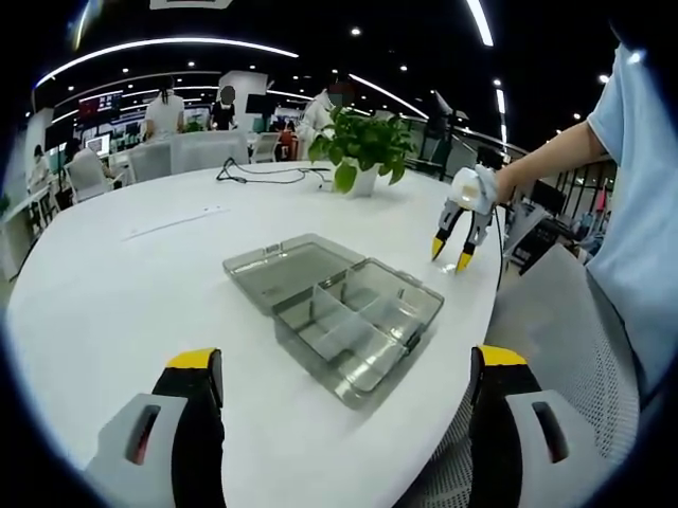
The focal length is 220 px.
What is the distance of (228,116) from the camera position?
2.837 metres

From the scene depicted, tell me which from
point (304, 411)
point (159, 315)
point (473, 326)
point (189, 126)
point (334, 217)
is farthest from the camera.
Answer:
point (189, 126)

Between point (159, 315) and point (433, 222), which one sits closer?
point (159, 315)

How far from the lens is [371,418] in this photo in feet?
0.504

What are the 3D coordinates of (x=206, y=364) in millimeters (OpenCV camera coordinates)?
(-60, 49, 75)

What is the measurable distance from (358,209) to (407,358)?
0.471m

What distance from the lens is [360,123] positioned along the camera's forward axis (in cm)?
61.4

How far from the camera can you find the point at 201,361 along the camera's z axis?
76 mm

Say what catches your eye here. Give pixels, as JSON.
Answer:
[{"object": "pale blue sleeve", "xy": [613, 109]}]

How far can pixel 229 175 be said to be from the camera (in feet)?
2.502

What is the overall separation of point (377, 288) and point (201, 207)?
470 mm

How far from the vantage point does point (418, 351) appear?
0.227 metres

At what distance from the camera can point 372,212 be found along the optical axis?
2.038ft

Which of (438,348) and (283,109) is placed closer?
(438,348)

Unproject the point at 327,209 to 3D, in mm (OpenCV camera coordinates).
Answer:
(-44, -116, 582)

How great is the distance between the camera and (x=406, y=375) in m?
0.199

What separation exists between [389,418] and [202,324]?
0.214 meters

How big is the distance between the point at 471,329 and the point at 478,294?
0.339ft
